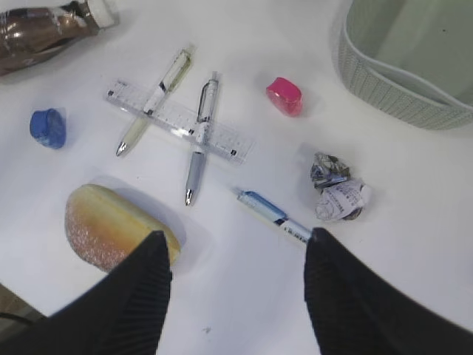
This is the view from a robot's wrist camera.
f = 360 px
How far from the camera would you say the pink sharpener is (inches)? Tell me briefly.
13.8 inches or so.
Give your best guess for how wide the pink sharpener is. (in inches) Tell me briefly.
1.6 inches or so.
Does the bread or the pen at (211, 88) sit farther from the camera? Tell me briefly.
Probably the pen.
